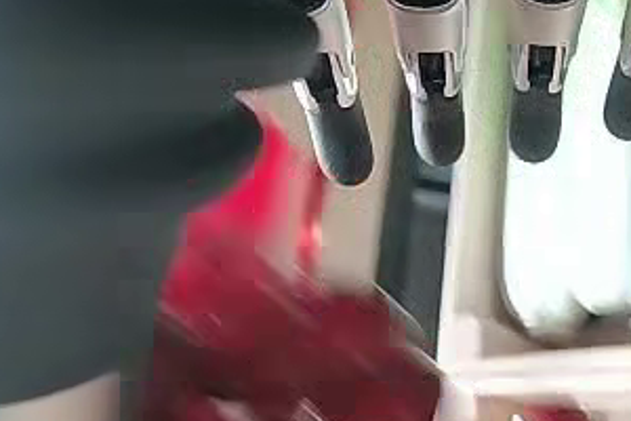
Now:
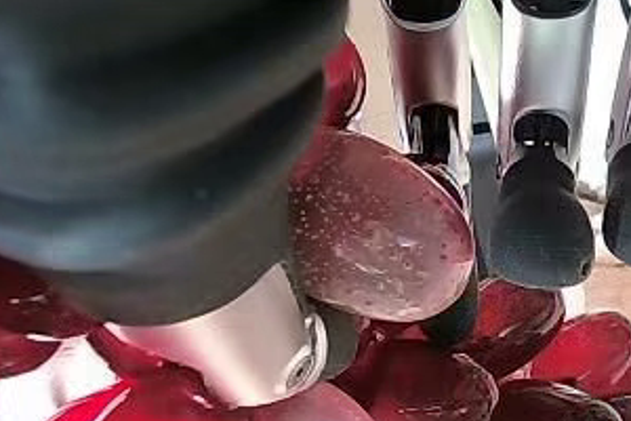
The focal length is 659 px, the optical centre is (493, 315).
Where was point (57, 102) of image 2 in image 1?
on the gripper
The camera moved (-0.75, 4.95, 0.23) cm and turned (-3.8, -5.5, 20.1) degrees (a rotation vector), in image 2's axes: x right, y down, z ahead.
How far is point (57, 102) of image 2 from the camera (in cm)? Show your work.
Match in image 1: it moves with the camera, so can't triangulate
Depth by eye ≈ 4.8 cm
